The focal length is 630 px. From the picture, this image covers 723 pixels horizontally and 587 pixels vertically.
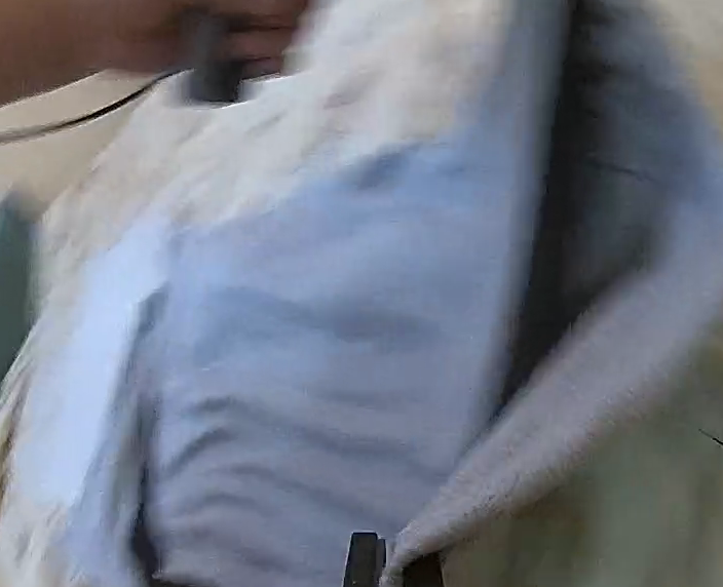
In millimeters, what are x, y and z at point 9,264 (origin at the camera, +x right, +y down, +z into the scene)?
(-689, -80, 1108)

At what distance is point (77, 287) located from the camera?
3.058ft

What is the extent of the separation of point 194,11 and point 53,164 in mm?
1175

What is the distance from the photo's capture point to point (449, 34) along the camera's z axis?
1.505ft

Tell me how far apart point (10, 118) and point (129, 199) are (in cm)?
58.8

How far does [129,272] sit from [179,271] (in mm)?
158

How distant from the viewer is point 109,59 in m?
0.286

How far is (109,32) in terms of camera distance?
270 millimetres

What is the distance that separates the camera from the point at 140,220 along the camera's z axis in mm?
810

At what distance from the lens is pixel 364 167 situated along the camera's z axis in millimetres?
453

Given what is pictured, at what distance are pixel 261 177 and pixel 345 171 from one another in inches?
5.52

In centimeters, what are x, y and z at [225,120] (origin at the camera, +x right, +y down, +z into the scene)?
(-16.4, -21.3, 73.7)

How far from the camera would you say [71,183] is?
129.1cm

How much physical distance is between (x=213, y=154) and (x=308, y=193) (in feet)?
0.858

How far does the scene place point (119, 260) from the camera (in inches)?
31.68

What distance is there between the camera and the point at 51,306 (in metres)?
1.033

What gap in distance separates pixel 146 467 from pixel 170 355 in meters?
0.107

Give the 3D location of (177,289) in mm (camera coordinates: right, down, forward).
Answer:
(-183, -7, 612)
